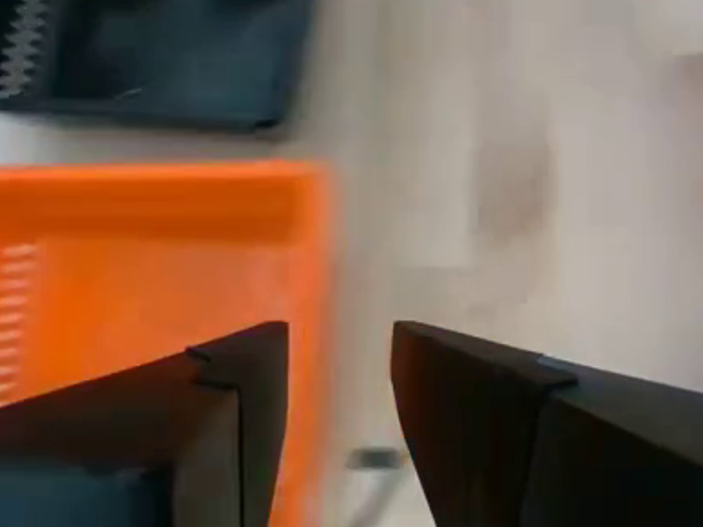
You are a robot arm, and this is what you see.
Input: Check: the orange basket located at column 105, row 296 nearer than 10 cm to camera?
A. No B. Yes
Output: A. No
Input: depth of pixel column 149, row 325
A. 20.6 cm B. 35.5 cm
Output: B. 35.5 cm
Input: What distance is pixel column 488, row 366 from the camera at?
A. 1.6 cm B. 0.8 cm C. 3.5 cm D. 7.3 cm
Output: D. 7.3 cm
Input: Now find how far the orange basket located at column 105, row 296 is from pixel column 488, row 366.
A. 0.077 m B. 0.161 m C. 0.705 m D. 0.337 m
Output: D. 0.337 m
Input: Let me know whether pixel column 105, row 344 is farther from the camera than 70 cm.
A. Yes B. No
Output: B. No
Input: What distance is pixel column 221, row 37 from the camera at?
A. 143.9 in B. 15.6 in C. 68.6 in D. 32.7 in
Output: B. 15.6 in
